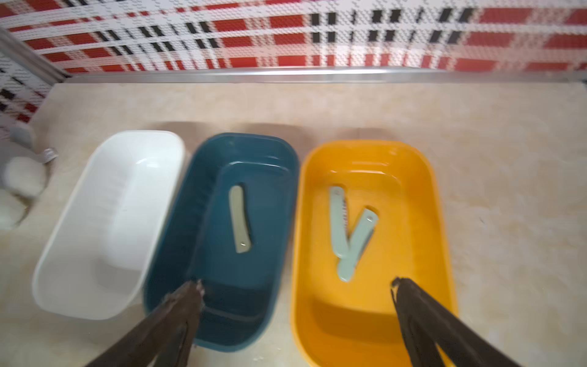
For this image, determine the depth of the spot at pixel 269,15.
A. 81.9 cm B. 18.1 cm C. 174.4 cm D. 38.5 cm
D
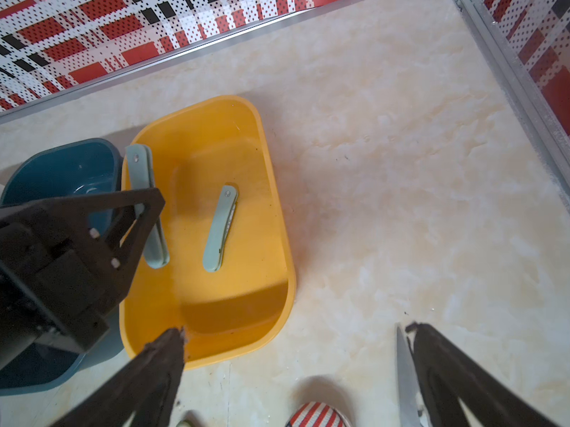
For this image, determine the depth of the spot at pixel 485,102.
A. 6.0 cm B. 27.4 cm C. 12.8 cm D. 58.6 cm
B
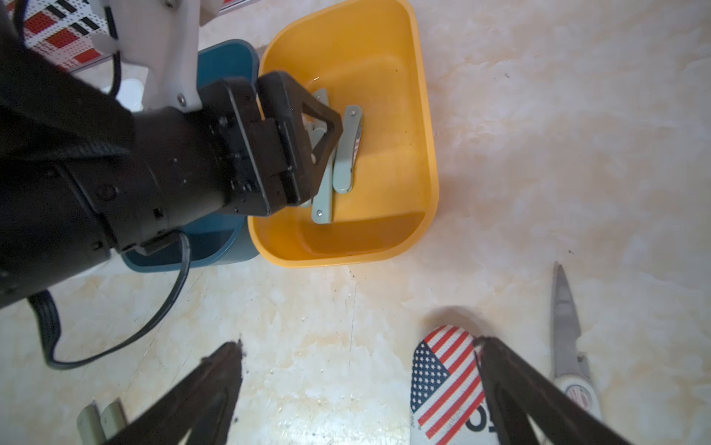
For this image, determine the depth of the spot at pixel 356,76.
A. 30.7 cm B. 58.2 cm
A
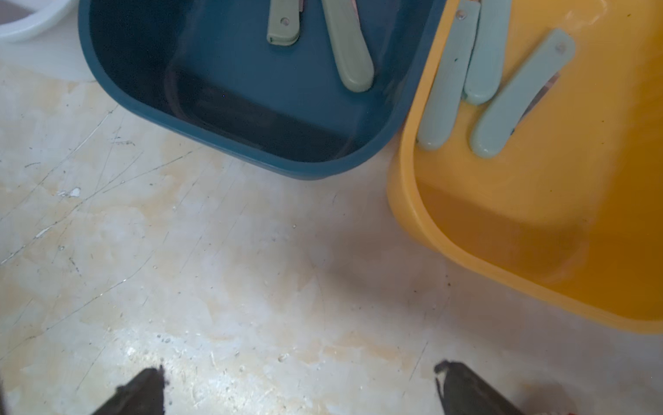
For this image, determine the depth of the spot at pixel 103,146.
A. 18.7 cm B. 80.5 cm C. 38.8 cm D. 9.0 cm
A
